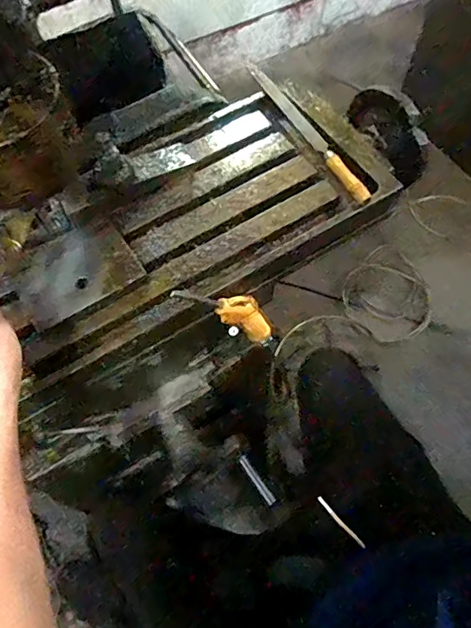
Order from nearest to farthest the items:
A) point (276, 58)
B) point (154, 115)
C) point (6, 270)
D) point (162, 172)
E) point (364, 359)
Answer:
point (6, 270) → point (162, 172) → point (154, 115) → point (364, 359) → point (276, 58)

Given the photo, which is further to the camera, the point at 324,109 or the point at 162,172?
the point at 324,109

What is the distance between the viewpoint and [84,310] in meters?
0.519

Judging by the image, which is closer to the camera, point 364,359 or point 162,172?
point 162,172

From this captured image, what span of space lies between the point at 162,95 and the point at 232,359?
37.3 cm

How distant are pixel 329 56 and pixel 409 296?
1232 mm

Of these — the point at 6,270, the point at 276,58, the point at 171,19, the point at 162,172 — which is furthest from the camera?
the point at 276,58

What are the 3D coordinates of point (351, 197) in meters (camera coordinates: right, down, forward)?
(0.142, -0.143, 0.594)

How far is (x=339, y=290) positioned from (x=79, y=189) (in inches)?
43.25

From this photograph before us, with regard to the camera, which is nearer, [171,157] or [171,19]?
[171,157]

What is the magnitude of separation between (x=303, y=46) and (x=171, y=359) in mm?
1883

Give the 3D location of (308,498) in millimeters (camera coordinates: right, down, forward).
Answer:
(97, 246, 646)

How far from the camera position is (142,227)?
1.894ft

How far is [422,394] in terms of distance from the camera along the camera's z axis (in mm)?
1394

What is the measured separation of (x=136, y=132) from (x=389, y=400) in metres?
1.061

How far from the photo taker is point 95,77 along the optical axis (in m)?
0.711

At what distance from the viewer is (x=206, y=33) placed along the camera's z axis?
1.787 meters

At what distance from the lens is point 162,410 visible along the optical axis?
0.655 m

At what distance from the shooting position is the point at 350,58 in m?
2.118

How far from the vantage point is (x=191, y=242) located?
56.5 cm

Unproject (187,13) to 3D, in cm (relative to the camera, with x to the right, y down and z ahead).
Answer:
(-17.2, -106.5, 170.4)

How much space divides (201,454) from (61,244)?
1.090ft

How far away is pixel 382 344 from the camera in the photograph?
1.443 m
